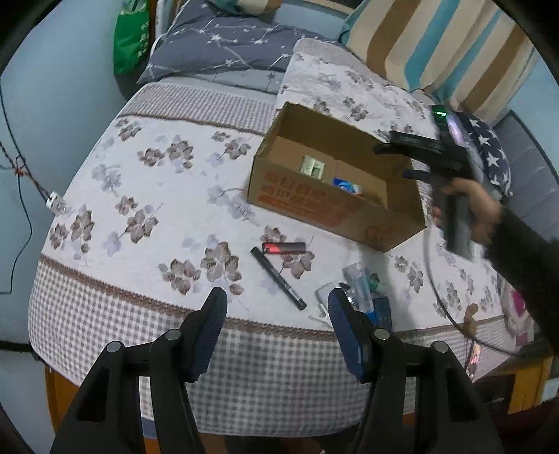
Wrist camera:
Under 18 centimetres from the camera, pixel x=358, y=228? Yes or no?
No
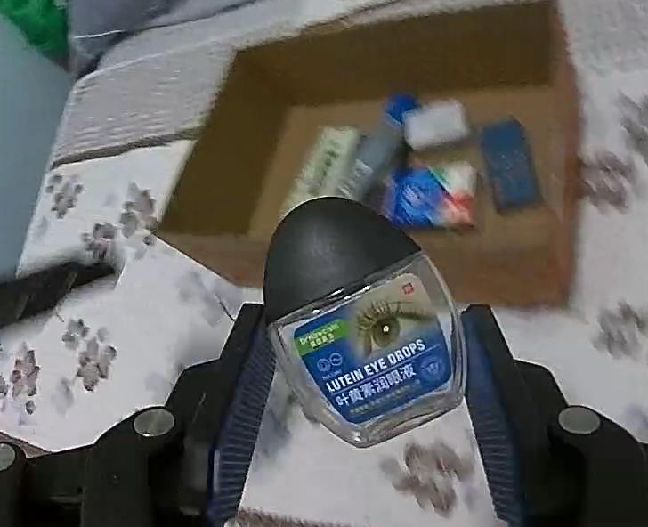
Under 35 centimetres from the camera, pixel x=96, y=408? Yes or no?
No
